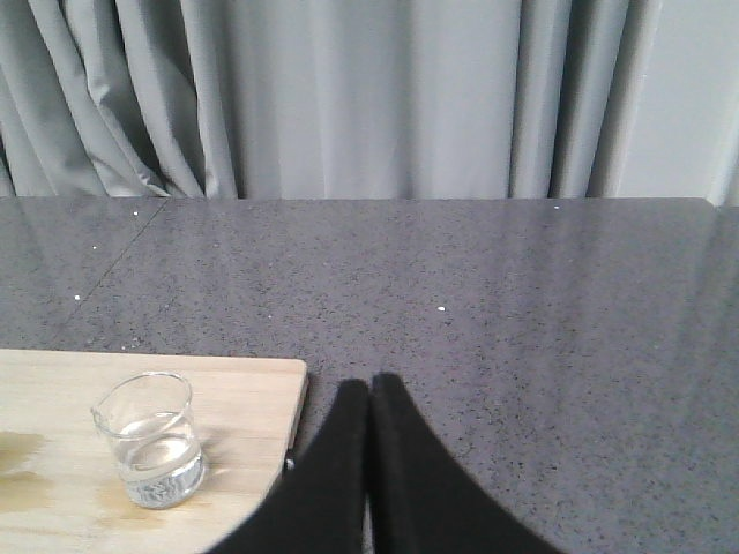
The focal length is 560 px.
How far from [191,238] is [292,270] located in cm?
14.2

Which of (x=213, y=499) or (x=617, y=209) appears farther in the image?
(x=617, y=209)

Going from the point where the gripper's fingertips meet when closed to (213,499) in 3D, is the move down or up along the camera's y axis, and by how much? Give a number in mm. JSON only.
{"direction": "down", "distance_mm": 101}

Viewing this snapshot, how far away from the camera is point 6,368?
1.381ft

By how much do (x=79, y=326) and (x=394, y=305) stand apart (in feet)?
0.907

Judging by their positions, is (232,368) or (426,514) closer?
(426,514)

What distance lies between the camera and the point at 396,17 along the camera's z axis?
62.8 centimetres

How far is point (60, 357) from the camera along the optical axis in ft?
1.414

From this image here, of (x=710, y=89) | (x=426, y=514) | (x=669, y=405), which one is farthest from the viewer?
(x=710, y=89)

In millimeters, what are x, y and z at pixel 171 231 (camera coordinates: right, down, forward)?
(-231, -38, 648)

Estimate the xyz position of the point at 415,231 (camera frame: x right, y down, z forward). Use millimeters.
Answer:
(47, -38, 644)

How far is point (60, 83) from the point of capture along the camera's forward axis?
654 mm

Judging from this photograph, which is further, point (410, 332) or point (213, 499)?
point (410, 332)

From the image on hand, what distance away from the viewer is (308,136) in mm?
703

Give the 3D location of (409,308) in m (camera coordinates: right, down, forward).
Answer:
(0.032, 0.040, 0.513)

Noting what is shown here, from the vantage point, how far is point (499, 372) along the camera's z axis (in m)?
0.438

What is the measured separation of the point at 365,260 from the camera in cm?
58.9

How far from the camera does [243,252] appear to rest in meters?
0.605

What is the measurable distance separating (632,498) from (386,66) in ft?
1.640

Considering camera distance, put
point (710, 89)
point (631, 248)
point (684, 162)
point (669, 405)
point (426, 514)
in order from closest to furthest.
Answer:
point (426, 514), point (669, 405), point (631, 248), point (710, 89), point (684, 162)

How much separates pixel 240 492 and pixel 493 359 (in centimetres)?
22.0

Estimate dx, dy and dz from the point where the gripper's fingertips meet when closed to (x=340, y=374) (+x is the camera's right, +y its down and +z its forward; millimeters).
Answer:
(-27, 53, 322)

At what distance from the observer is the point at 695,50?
0.625m

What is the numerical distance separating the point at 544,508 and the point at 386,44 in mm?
503

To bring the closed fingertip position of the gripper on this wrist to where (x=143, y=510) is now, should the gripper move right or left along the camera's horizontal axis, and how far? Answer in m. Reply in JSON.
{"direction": "left", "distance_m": 0.128}

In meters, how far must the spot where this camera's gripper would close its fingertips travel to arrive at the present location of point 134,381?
0.247

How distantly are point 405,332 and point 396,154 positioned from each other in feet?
0.962
